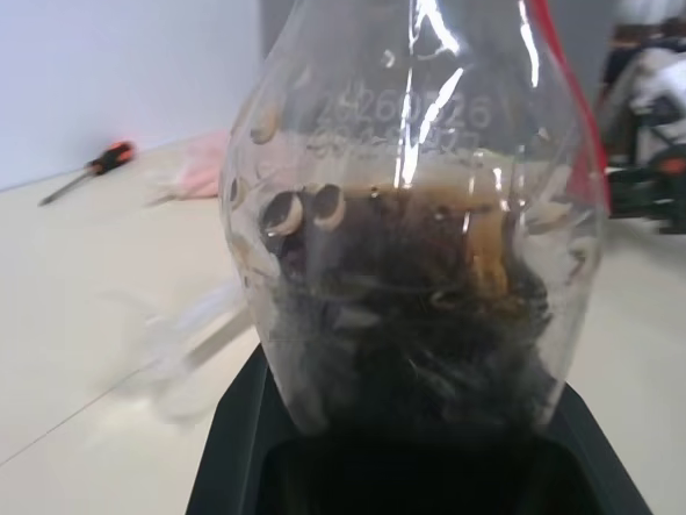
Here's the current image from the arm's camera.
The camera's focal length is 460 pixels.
### Range to point (129, 393)?
25.6 centimetres or so.

### Find the distance between point (680, 181) and the camera.
Looks like 32.2 centimetres.

### How far from the camera would you say point (138, 378) is?
Point (138, 378) sits about 26.6 centimetres away.

### Estimate how far point (138, 378) lies from point (273, 372) in the physical scene.
Looks like 23.5 centimetres.

### Which is the far one, point (158, 183) or point (178, 334)?
That would be point (158, 183).

